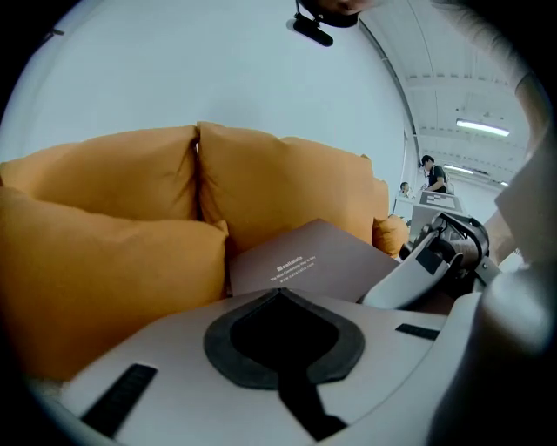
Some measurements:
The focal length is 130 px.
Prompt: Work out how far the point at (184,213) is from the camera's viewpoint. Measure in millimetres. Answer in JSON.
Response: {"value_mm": 213}

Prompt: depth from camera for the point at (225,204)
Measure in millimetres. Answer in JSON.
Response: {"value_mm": 230}

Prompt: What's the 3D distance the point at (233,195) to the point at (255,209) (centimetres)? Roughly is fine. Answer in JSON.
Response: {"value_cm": 5}

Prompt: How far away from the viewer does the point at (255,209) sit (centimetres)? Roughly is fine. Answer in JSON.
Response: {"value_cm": 24}

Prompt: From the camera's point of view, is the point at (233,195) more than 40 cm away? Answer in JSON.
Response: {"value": false}

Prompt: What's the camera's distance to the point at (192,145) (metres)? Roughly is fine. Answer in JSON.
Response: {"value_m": 0.21}

